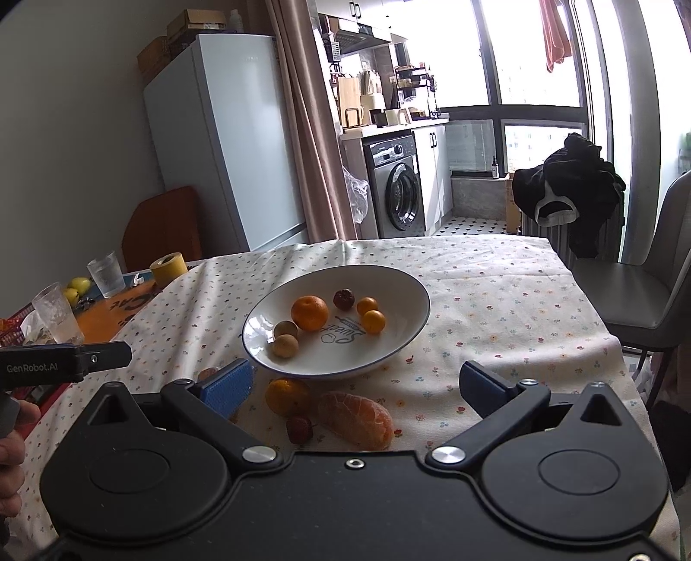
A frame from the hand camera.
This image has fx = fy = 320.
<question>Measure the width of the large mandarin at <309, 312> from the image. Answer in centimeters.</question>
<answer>4.4 cm</answer>
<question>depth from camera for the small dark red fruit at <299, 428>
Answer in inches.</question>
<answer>9.5 in</answer>
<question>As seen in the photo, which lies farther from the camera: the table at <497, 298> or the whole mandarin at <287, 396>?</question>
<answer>the table</answer>
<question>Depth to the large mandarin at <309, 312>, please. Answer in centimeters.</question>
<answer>36.3 cm</answer>
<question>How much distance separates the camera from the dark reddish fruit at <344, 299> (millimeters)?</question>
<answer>397 mm</answer>
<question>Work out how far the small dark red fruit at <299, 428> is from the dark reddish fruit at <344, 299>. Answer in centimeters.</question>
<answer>18.8 cm</answer>
